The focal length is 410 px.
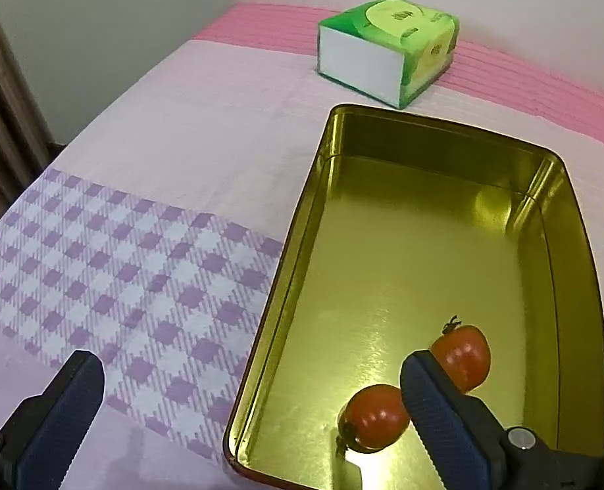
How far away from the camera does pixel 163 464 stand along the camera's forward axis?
0.568 ft

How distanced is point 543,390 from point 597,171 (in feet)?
0.796

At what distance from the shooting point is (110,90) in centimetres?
76.5

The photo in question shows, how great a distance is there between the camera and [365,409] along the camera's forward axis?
17.0cm

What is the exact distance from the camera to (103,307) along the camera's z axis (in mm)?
227

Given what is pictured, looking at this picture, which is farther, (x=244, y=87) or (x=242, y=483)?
(x=244, y=87)

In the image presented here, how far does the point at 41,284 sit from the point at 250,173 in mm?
172

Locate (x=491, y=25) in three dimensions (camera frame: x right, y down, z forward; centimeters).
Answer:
(25.4, -27.9, 42.8)

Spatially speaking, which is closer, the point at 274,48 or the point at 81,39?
the point at 274,48

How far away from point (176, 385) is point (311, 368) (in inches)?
2.84

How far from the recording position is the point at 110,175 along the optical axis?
297mm

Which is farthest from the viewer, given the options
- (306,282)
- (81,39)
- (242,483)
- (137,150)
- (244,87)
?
(81,39)

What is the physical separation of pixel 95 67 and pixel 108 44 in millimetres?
82

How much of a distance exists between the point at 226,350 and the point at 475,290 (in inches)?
6.08

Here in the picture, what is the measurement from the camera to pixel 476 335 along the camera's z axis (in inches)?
7.55

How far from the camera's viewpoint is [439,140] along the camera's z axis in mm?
272

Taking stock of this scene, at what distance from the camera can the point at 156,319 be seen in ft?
0.723

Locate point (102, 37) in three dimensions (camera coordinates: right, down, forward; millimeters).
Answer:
(-379, -412, 649)

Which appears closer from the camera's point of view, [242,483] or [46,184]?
[242,483]

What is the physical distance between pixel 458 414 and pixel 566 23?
1.737ft

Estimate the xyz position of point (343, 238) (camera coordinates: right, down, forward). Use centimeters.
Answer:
(2.7, -0.4, 25.7)

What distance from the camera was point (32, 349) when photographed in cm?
20.6

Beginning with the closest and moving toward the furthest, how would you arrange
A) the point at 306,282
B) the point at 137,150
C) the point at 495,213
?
the point at 306,282
the point at 495,213
the point at 137,150
